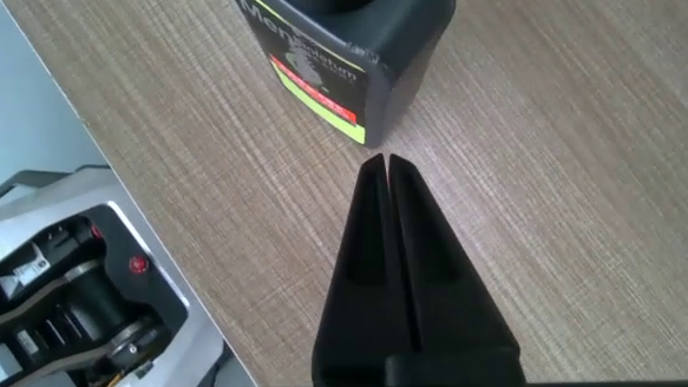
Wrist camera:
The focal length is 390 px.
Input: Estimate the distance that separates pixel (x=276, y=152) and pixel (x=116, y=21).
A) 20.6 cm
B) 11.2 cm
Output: B)
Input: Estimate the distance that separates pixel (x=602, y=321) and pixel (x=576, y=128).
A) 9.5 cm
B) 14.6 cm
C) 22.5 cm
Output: A)
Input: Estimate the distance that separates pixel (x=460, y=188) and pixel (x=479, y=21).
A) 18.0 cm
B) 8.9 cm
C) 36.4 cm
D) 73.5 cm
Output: B)
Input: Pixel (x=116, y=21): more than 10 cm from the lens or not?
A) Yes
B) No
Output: A)
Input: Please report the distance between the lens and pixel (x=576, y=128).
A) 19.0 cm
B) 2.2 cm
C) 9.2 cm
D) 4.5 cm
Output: A)
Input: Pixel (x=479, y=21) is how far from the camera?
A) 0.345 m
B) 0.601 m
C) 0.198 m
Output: C)
